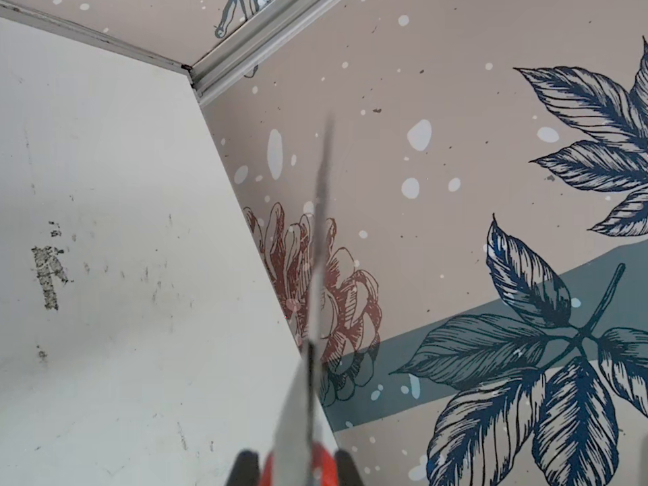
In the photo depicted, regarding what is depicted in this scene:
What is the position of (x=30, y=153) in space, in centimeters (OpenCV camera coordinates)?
(-23.4, -6.7, 34.1)

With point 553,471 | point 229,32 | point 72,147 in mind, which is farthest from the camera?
point 229,32

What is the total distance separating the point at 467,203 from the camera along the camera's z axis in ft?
1.782

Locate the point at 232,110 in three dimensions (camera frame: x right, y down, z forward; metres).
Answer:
(-0.139, -0.187, 0.661)

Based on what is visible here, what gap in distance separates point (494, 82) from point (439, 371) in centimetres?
32.7

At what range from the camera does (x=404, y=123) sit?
1.843 feet

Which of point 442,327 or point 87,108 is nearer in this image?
point 87,108

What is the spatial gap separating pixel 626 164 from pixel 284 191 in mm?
396

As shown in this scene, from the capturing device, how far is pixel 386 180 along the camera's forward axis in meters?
0.579

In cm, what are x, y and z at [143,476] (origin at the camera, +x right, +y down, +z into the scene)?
(-13.0, 15.5, 32.9)

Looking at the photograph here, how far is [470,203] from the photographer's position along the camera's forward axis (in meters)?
0.542

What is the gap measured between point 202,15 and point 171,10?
0.153ft

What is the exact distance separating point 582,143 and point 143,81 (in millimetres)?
484

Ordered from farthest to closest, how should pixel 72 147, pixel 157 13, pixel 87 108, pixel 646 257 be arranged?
pixel 157 13
pixel 646 257
pixel 87 108
pixel 72 147

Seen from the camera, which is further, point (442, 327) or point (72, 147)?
point (442, 327)

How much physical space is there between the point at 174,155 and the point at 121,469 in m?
0.306

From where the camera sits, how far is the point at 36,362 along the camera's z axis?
29.0 centimetres

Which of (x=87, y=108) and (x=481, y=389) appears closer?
(x=87, y=108)

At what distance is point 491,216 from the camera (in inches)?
21.06

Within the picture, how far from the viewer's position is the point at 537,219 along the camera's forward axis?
20.33 inches

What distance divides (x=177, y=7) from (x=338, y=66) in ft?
0.695

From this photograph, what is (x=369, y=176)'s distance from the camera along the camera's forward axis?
23.12 inches

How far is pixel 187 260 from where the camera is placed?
1.494 ft
